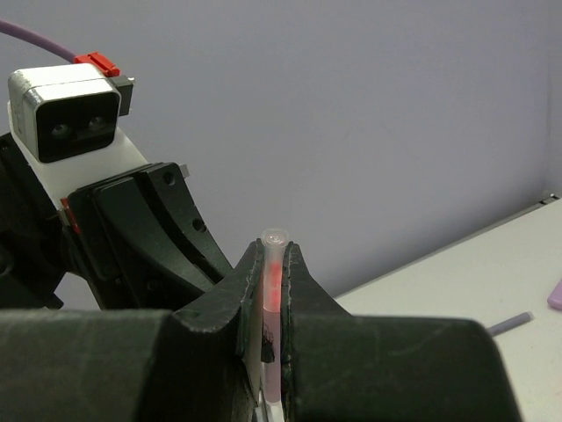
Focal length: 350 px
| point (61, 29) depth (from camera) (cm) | 46.1 |
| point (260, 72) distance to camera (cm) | 53.0 |
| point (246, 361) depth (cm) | 6.8 |
